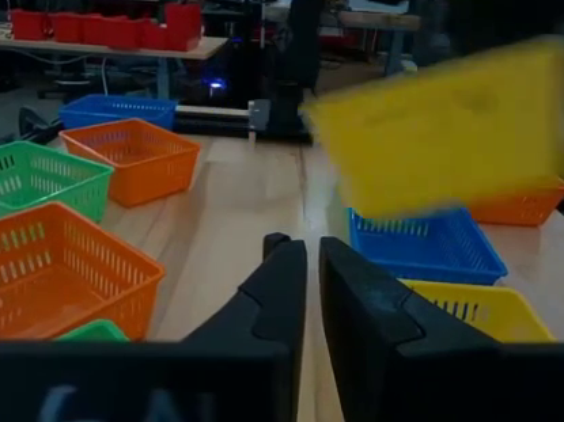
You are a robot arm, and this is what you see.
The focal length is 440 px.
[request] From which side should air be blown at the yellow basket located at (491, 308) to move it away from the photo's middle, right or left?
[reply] Left
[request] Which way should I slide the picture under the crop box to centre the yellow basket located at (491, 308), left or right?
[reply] Left
